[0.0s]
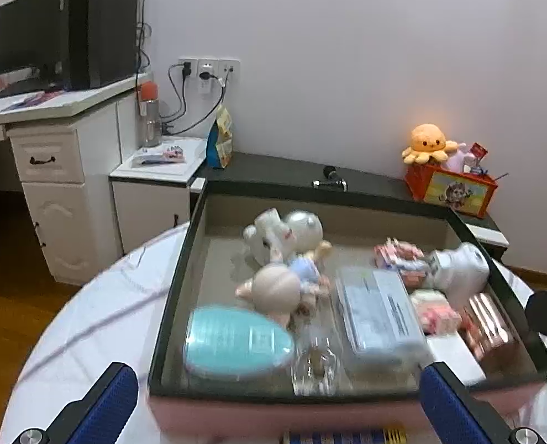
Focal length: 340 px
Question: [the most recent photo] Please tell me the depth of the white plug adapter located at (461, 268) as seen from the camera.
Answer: Approx. 27 cm

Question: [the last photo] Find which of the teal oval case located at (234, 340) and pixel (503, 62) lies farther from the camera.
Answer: Pixel (503, 62)

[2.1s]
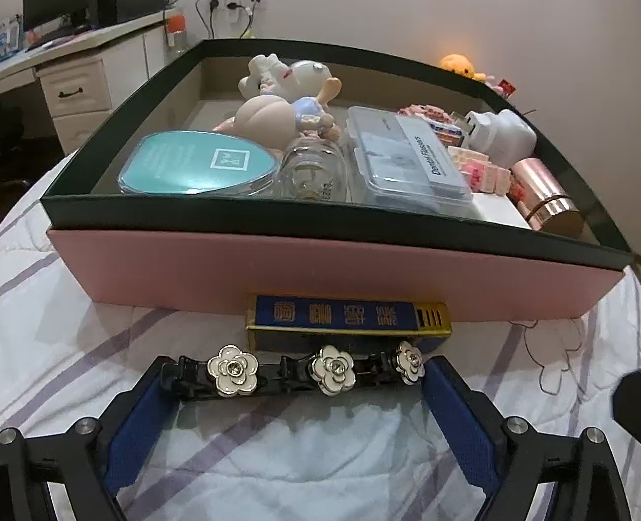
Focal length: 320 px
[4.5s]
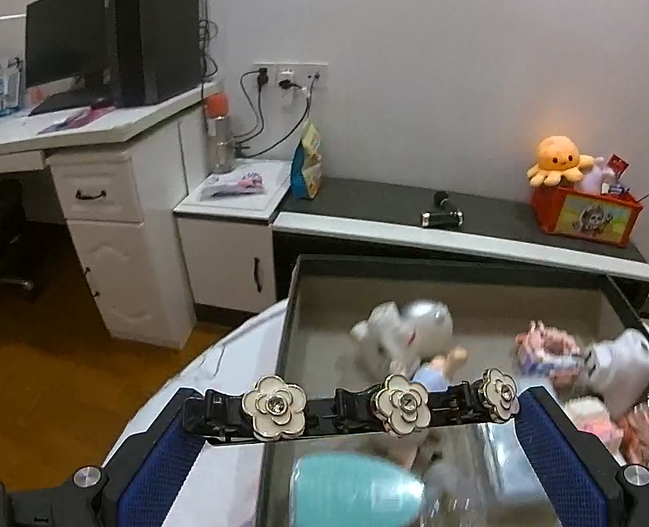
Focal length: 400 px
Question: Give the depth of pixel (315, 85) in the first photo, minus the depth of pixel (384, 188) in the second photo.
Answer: 110 cm

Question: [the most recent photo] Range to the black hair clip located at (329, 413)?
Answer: Approx. 10 cm

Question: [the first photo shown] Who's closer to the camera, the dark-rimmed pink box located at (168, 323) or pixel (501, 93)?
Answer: The dark-rimmed pink box located at (168, 323)

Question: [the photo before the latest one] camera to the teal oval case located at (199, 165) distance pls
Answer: Approx. 12 cm

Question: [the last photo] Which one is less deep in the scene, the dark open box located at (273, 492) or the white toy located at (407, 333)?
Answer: The dark open box

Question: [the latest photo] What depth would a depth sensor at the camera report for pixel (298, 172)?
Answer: Approx. 118 cm

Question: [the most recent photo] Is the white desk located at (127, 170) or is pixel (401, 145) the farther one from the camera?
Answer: Pixel (401, 145)

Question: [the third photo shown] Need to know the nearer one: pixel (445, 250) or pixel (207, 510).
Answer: Pixel (207, 510)

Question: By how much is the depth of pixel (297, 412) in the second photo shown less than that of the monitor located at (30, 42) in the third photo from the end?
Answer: 92 cm

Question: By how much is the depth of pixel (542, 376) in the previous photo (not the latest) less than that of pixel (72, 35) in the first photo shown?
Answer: 74 cm

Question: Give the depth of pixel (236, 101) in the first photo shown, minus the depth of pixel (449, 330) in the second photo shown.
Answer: 119 cm

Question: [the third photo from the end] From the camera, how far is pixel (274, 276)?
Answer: Approx. 25 cm

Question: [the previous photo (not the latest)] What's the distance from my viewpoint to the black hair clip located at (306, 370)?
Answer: Approx. 10 cm

